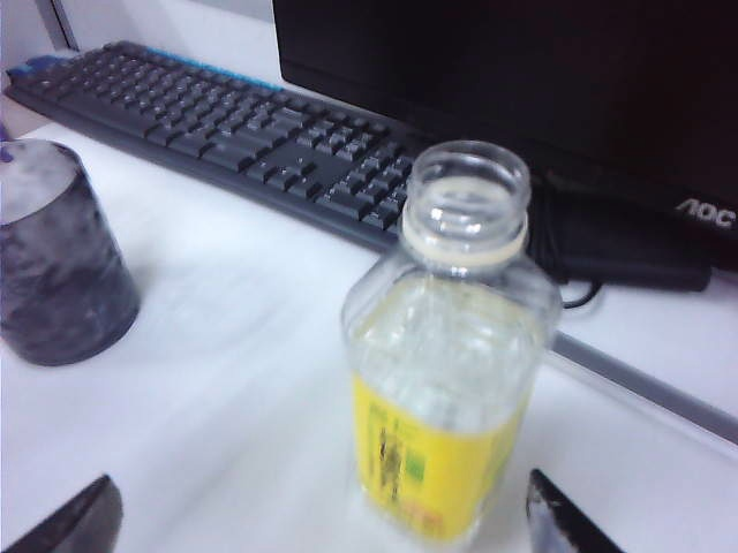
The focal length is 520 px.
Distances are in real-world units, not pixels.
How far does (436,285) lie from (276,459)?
156mm

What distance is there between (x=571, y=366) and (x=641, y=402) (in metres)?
0.04

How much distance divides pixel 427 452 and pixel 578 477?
11.9 cm

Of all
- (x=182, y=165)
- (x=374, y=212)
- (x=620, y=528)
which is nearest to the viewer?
(x=620, y=528)

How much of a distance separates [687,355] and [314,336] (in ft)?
0.69

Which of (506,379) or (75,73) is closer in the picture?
(506,379)

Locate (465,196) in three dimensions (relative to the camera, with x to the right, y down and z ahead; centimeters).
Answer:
(2.2, -1.9, 12.9)

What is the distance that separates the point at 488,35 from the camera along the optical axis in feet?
0.86

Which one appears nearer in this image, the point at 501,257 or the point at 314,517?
the point at 501,257

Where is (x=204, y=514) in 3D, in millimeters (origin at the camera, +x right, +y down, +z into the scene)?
(-76, 107, 234)

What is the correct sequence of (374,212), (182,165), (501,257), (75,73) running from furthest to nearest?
1. (75,73)
2. (182,165)
3. (374,212)
4. (501,257)

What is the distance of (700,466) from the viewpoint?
0.25 metres

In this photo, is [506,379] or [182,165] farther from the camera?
[182,165]

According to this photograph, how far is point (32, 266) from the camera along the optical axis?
0.796ft

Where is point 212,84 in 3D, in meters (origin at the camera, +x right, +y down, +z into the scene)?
(-0.154, -0.180, 0.497)

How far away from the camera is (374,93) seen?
1.086 ft

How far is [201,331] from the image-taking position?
0.31 metres

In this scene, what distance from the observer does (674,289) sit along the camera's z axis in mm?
321

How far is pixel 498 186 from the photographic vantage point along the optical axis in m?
0.13

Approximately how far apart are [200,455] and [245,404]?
0.106 ft

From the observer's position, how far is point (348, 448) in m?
0.26

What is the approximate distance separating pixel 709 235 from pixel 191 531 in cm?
32.0

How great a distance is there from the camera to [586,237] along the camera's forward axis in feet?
1.04
